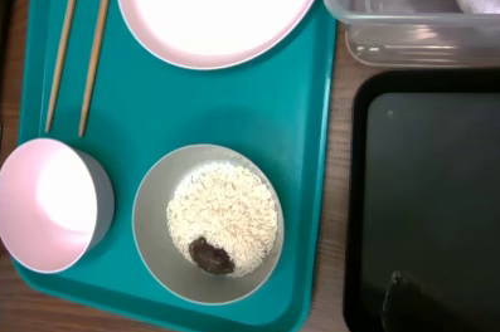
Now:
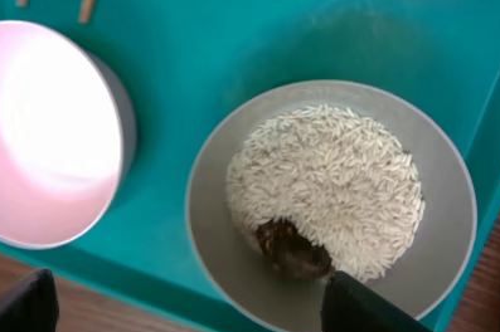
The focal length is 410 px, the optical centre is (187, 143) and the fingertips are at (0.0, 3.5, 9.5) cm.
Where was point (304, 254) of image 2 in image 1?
[209, 253]
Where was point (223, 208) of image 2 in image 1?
[167, 236]
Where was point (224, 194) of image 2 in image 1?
[166, 227]
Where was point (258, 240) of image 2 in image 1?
[189, 254]
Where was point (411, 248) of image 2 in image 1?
[274, 242]
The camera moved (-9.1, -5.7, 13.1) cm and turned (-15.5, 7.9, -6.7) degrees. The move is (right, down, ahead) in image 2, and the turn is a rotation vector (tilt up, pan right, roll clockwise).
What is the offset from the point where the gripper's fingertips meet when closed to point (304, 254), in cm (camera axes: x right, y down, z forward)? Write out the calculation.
In image 1: (209, 253)
Lens distortion: small
Corrected for the turn = (209, 253) rotated by (15.5, -7.9, 6.7) degrees = (146, 138)
Parallax in x = 146 - 304 = -158 px
Pixels from centre = 146 - 187 = -41 px
Depth = (focal length · move right - pixels from centre · move ahead) / parallax = (410 · (-9.1) - (-41) · 13.1) / (-158) = (-3731 - (-537.1)) / (-158) = -3193.9 / (-158) = 20.2 cm
Right of the camera = (x - centre x) · depth / focal length = (304 - 187) · 20.2 / 410 = 5.8 cm
Down from the camera = (y - centre y) · depth / focal length = (254 - 143) · 20.2 / 410 = 5.5 cm
From the fingertips = (right, down, depth) - fingertips = (5.8, 5.5, 20.2) - (0.0, 3.5, 9.5) = (5.8, 2.0, 10.7) cm
If I closed now, would that point be between the fingertips? no
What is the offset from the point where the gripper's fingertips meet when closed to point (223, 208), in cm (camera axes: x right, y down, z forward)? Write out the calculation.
In image 1: (167, 236)
Lens distortion: small
Corrected for the turn = (167, 236) rotated by (15.5, -7.9, 6.7) degrees = (106, 118)
Parallax in x = 106 - 223 = -117 px
Pixels from centre = 106 - 187 = -81 px
Depth = (focal length · move right - pixels from centre · move ahead) / parallax = (410 · (-9.1) - (-81) · 13.1) / (-117) = (-3731 - (-1061.1)) / (-117) = -2669.9 / (-117) = 22.8 cm
Right of the camera = (x - centre x) · depth / focal length = (223 - 187) · 22.8 / 410 = 2.0 cm
Down from the camera = (y - centre y) · depth / focal length = (208 - 143) · 22.8 / 410 = 3.6 cm
From the fingertips = (right, down, depth) - fingertips = (2.0, 3.6, 22.8) - (0.0, 3.5, 9.5) = (2.0, 0.1, 13.3) cm
If I closed now, would that point be between the fingertips? no
